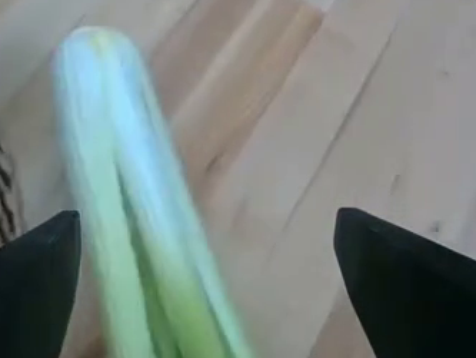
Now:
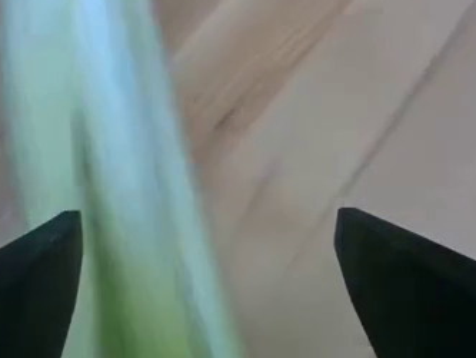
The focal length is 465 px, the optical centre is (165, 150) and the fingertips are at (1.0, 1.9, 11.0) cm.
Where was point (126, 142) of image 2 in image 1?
[152, 186]
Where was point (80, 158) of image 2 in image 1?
[123, 199]
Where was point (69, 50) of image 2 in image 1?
[109, 131]
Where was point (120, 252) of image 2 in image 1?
[156, 261]
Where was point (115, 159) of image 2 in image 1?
[146, 198]
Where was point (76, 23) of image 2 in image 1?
[111, 111]
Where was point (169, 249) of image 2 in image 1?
[186, 255]
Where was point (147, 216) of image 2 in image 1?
[171, 234]
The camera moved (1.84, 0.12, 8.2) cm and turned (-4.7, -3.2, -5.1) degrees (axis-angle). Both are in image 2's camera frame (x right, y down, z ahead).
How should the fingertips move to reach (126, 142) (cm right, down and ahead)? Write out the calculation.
Same point in image 1: (152, 186)
Lens distortion: small
Without the rotation = (152, 186) rotated by (4.7, 3.2, 5.1) degrees = (177, 148)
Shift in x = 177 − 126 = 51 px
Pixels from centre = 177 − 165 = 12 px
Depth = (focal length × move right − pixels from centre × move ahead) ÷ shift = (465 × 1.84 − 12 × 8.2) ÷ 51 = (855.6 − 98.4) ÷ 51 = 757.2 ÷ 51 = 14.8 cm
Right of the camera = (x − centre x) × depth ÷ focal length = (126 − 165) × 14.8 ÷ 465 = -1.2 cm
Down from the camera = (y − centre y) × depth ÷ focal length = (142 − 150) × 14.8 ÷ 465 = -0.3 cm
Offset = (right, down, depth) − fingertips = (-1.2, -0.3, 14.8) − (1.0, 1.9, 11.0) = (-2.2, -2.2, 3.8) cm
Between the fingers? no
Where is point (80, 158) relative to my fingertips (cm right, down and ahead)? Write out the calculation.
Same point in image 1: (123, 199)
Lens distortion: small
Without the rotation = (123, 199) rotated by (4.7, 3.2, 5.1) degrees = (147, 158)
Shift in x = 147 − 80 = 67 px
Pixels from centre = 147 − 165 = -18 px
Depth = (focal length × move right − pixels from centre × move ahead) ÷ shift = (465 × 1.84 − (-18) × 8.2) ÷ 67 = (855.6 − (-147.6)) ÷ 67 = 1003.2 ÷ 67 = 15.0 cm
Right of the camera = (x − centre x) × depth ÷ focal length = (80 − 165) × 15.0 ÷ 465 = -2.7 cm
Down from the camera = (y − centre y) × depth ÷ focal length = (158 − 150) × 15.0 ÷ 465 = 0.3 cm
Offset = (right, down, depth) − fingertips = (-2.7, 0.3, 15.0) − (1.0, 1.9, 11.0) = (-3.7, -1.6, 4.0) cm
Between the fingers? no
